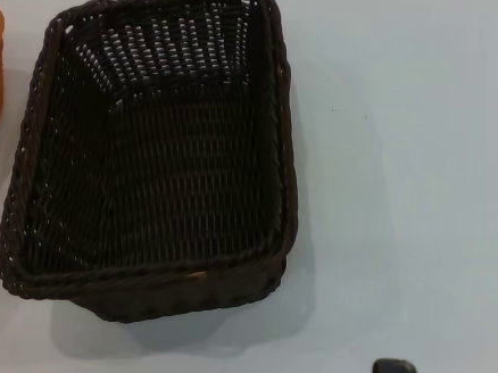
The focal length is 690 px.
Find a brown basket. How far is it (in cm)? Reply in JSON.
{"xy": [150, 207], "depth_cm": 58.4}
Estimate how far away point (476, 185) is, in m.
0.578
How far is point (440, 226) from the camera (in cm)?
55.7
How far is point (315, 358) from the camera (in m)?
0.501
